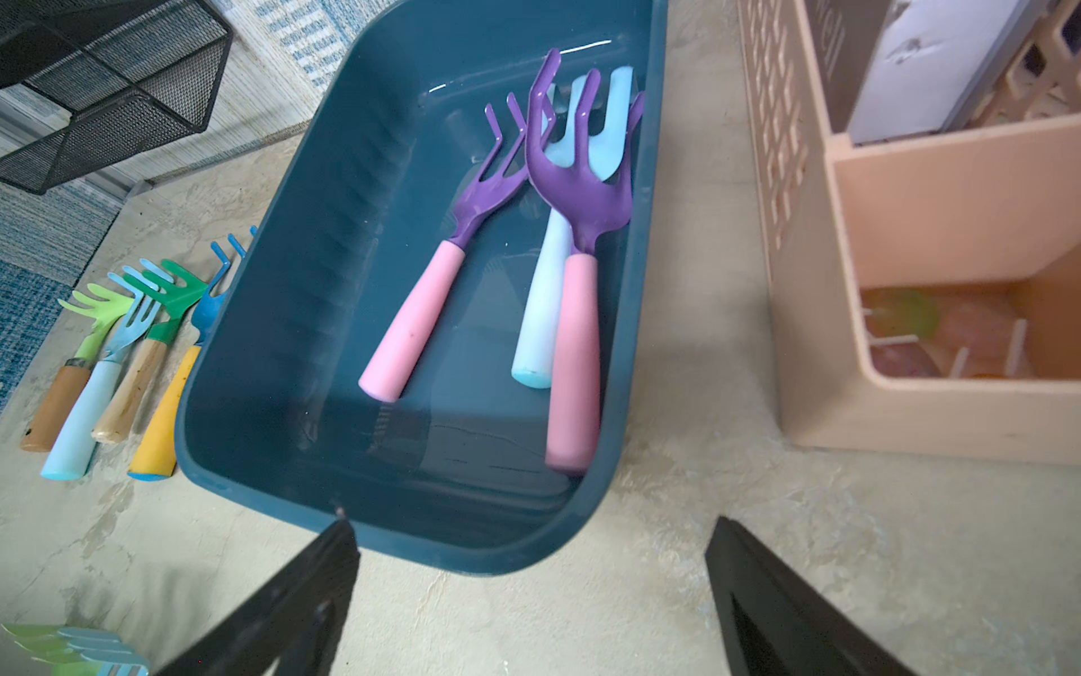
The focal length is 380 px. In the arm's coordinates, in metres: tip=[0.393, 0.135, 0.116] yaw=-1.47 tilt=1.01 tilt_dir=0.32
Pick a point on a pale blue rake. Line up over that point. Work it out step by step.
Pale blue rake: pixel (544, 304)
Going straight down, the gripper lands at: (565, 555)
Offset right in the picture ~ -0.018 m
Offset up in the picture ~ 0.115 m
Picture right, in the arm's axes = (cos(yaw), sin(yaw)) = (cos(-1.47), sin(-1.47)) = (0.101, -0.995)
Picture up, in the arm's axes = (-sin(yaw), cos(yaw)) = (0.995, 0.101)
Move = offset right * picture right + offset up * picture up = -0.018 * (0.101, -0.995) + 0.115 * (0.995, 0.101) = (0.113, 0.030) m
Target = tip + move = (0.393, 0.135) + (0.113, 0.030) = (0.506, 0.165) m
Length of the move = sqrt(0.113**2 + 0.030**2) = 0.117 m
Lined up before the move (within 0.02 m)? 0.117 >= 0.02, so no
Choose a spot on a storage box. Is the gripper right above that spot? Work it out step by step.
Storage box: pixel (281, 327)
Going straight down, the gripper lands at: (565, 555)
Offset right in the picture ~ -0.195 m
Offset up in the picture ~ 0.122 m
Picture right, in the arm's axes = (cos(yaw), sin(yaw)) = (cos(-1.47), sin(-1.47)) = (0.101, -0.995)
Picture up, in the arm's axes = (-sin(yaw), cos(yaw)) = (0.995, 0.101)
Move = offset right * picture right + offset up * picture up = -0.195 * (0.101, -0.995) + 0.122 * (0.995, 0.101) = (0.102, 0.206) m
Target = tip + move = (0.393, 0.135) + (0.102, 0.206) = (0.495, 0.341) m
Length of the move = sqrt(0.102**2 + 0.206**2) = 0.230 m
Lined up (within 0.02 m)? 0.230 >= 0.02, so no
